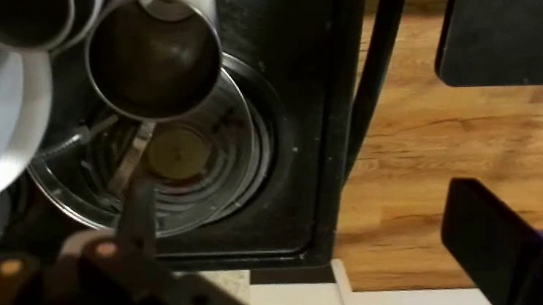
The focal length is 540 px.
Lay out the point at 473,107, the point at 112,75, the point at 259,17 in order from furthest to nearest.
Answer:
the point at 473,107 → the point at 259,17 → the point at 112,75

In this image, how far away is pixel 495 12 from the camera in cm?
53.7

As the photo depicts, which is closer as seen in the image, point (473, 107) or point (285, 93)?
point (285, 93)

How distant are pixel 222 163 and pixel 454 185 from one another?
15.77 inches

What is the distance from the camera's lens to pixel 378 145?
1.735 meters

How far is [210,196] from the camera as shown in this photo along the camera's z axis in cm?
56.7

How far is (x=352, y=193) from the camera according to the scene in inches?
72.08

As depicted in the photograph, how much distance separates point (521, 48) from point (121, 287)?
1.798 feet

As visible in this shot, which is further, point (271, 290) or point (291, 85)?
point (271, 290)

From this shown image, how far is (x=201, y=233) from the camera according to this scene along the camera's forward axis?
0.608 meters

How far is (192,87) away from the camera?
0.337 metres

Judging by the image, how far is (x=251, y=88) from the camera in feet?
1.707

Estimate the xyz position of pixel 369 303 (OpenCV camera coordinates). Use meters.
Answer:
(0.346, 0.549, 2.031)

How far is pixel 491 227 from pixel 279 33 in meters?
0.380

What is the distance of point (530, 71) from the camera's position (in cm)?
57.4

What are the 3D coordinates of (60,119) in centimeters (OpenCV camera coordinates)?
(-21.1, -3.3, 51.3)

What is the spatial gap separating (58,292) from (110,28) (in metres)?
0.268

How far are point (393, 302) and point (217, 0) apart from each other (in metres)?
1.798

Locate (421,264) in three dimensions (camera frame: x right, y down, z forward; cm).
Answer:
(53.3, 40.5, 205.4)

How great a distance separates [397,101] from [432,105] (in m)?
0.109

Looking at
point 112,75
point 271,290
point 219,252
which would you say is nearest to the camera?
point 112,75

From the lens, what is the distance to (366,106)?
615 mm

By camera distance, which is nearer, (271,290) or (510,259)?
(510,259)
